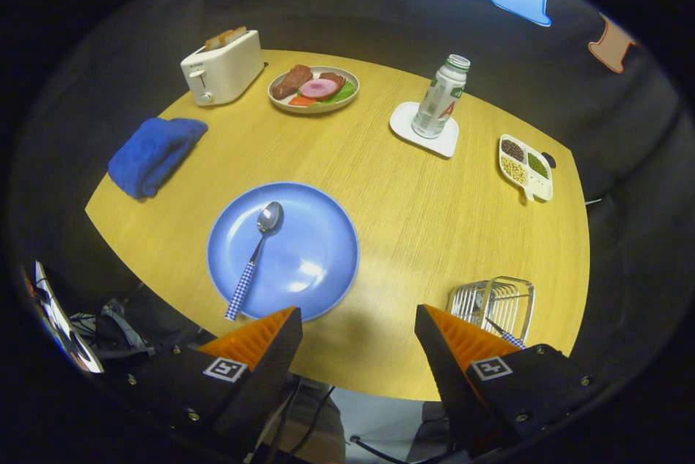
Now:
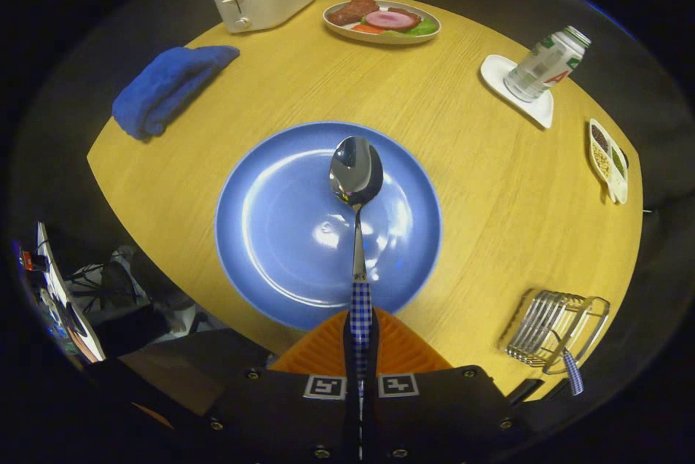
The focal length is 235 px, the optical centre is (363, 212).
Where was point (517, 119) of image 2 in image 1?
[422, 155]
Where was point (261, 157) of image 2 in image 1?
[231, 213]
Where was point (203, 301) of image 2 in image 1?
[198, 318]
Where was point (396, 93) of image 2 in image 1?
[322, 155]
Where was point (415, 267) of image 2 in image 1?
[339, 282]
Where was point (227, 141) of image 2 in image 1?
[207, 200]
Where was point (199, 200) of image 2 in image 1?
[191, 243]
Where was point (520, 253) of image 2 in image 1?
[435, 260]
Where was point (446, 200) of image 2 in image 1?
[362, 229]
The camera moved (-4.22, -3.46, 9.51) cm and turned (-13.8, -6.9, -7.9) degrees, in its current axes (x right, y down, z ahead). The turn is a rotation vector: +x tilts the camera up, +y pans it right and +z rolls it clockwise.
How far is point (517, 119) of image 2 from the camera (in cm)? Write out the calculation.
Same point in image 1: (422, 155)
Lens distortion: too large to triangulate
Estimated depth: about 24.5 cm
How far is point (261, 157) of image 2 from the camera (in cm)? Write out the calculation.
Same point in image 1: (231, 213)
Lens distortion: too large to triangulate
Estimated depth: about 19.7 cm
